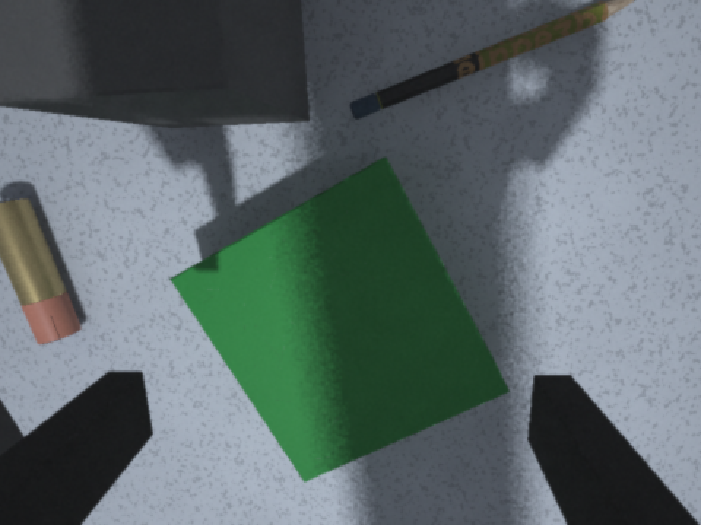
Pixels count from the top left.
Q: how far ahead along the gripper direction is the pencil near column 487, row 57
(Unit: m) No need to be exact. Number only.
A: 0.09
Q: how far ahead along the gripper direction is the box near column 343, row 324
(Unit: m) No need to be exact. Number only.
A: 0.06
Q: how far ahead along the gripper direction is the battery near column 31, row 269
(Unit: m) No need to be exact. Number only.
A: 0.08
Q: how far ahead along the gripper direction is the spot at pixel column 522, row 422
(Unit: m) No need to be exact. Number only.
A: 0.09
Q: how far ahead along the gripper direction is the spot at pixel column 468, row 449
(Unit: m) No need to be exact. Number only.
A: 0.09
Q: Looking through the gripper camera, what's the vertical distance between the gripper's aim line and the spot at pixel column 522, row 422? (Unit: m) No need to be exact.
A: 0.07 down
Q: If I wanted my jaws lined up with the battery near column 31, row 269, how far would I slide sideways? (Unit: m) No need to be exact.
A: 0.14 to the left
